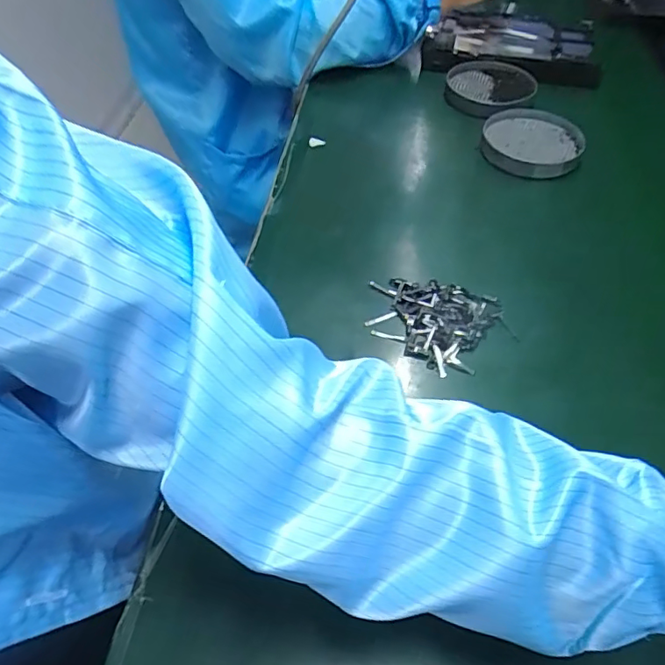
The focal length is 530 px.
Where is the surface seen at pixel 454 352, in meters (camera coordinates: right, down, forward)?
(0.100, 0.017, 0.427)

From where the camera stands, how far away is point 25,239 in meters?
0.165

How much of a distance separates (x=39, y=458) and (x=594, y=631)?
23.5 centimetres

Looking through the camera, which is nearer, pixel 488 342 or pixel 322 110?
pixel 488 342

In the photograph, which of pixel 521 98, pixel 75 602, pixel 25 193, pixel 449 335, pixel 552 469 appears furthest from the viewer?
pixel 521 98

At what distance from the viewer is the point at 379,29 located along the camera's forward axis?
2.550ft

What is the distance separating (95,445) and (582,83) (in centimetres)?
84.2

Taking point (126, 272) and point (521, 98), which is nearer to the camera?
point (126, 272)

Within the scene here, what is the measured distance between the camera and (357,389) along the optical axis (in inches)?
8.95

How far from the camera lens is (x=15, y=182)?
173 millimetres

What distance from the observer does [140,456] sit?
201 millimetres

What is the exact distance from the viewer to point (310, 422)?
194 millimetres

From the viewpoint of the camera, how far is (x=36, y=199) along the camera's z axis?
17.2 cm

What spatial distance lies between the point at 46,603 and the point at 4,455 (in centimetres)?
10.9

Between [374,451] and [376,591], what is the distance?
5.9 cm

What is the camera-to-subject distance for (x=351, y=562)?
199 mm

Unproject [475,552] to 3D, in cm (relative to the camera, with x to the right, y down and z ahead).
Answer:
(5.6, 8.6, 19.9)

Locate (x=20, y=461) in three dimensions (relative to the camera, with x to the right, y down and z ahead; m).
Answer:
(-0.119, 0.050, 0.208)

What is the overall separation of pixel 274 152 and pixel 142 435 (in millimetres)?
748

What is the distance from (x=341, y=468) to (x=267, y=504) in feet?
0.110

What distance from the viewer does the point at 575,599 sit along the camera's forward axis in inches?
8.24

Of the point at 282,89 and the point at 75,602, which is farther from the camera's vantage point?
the point at 282,89

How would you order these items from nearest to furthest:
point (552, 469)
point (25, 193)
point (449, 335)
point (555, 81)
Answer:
1. point (25, 193)
2. point (552, 469)
3. point (449, 335)
4. point (555, 81)
